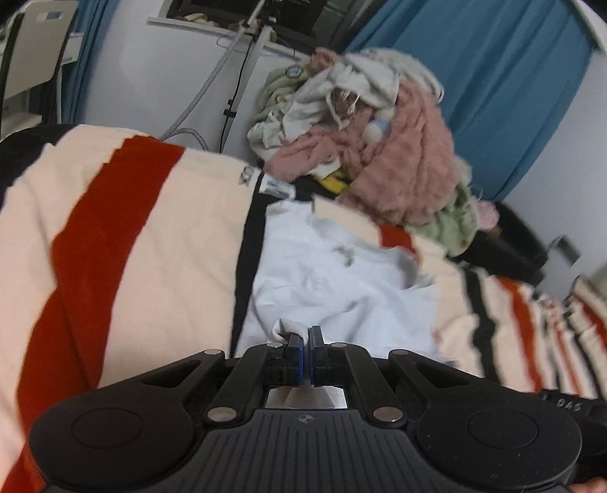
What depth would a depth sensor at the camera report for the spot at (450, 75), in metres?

1.11m from the camera.

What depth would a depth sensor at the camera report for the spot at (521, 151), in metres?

1.35m from the camera.

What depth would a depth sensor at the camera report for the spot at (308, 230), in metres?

0.31m from the camera.

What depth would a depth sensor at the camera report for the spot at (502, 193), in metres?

1.57m from the camera.

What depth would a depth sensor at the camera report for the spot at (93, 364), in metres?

0.15m from the camera.

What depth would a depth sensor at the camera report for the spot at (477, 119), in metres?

1.25m from the camera.

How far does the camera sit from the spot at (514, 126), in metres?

The camera is 1.24m from the spot at (514, 126).

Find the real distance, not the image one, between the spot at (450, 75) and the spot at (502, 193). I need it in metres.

They're about 0.92m apart.

